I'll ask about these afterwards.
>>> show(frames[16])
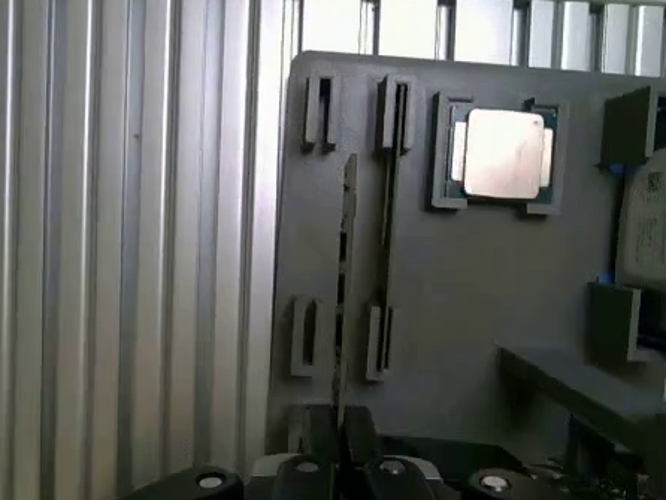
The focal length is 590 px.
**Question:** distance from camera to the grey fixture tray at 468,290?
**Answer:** Maybe 307 millimeters.

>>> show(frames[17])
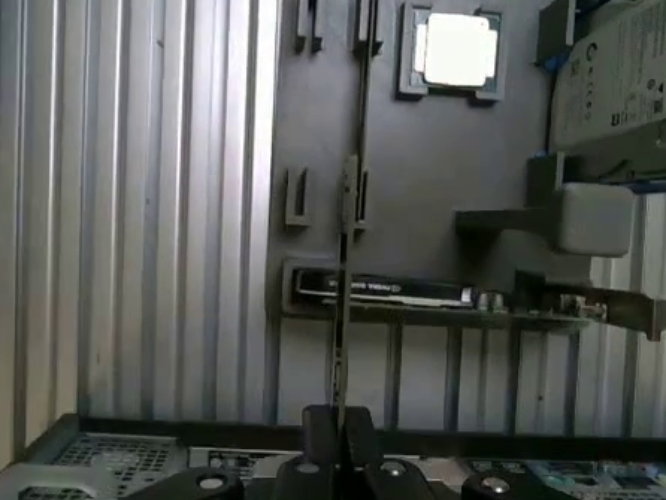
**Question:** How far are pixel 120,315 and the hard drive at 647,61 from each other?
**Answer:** ~321 millimeters

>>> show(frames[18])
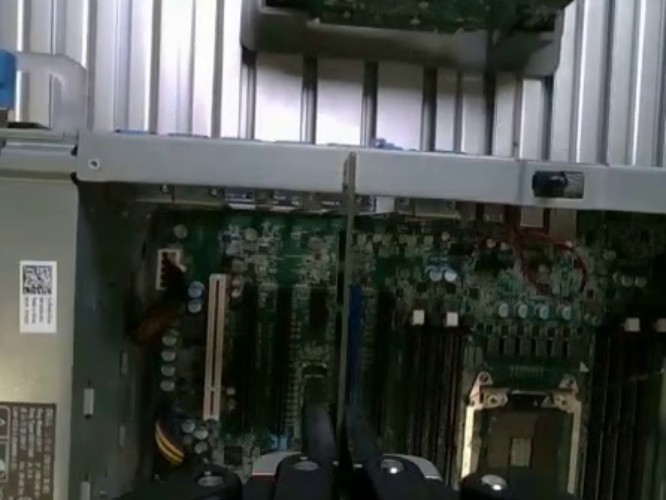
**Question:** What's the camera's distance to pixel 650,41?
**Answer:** Its depth is about 412 millimeters.

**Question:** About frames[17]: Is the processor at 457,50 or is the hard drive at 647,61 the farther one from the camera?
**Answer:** The more distant is the processor.

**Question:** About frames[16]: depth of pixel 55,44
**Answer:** It's roughly 292 millimeters from the lens.

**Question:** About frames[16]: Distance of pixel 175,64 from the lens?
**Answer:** Around 297 millimeters.

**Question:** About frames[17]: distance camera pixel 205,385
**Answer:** Somewhere near 370 millimeters.

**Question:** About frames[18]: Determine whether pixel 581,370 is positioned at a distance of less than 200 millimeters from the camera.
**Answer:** no

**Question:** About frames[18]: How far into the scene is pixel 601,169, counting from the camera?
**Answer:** I'd estimate 224 millimeters.

